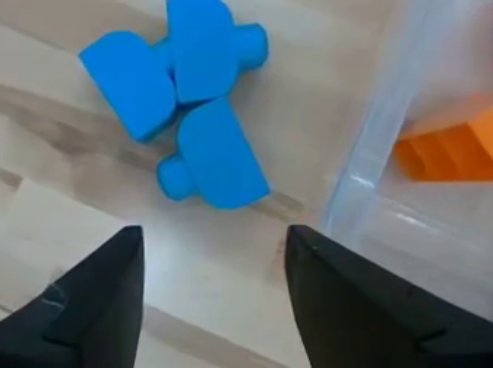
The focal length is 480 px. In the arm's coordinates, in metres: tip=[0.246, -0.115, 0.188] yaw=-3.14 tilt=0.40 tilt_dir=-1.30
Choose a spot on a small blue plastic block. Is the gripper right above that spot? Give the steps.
Small blue plastic block: at (214, 167)
Where the gripper would land: (232, 208)
Gap right in the image ~ -0.011 m
Gap up in the image ~ 0.024 m
Image right, in the arm's axes = (cos(yaw), sin(yaw)) = (cos(-3.14), sin(-3.14)) = (-1.000, -0.002)
Image up, in the arm's axes = (-sin(yaw), cos(yaw)) = (0.002, -1.000)
Move = gap right * image right + gap up * image up = -0.011 * (-1.000, -0.002) + 0.024 * (0.002, -1.000) = (0.011, -0.024) m
New position = tip + move = (0.246, -0.115) + (0.011, -0.024) = (0.257, -0.139) m
Length of the move = sqrt(0.011**2 + (-0.024)**2) = 0.026 m
Lined up (within 0.02 m)? 0.026 >= 0.02, so no
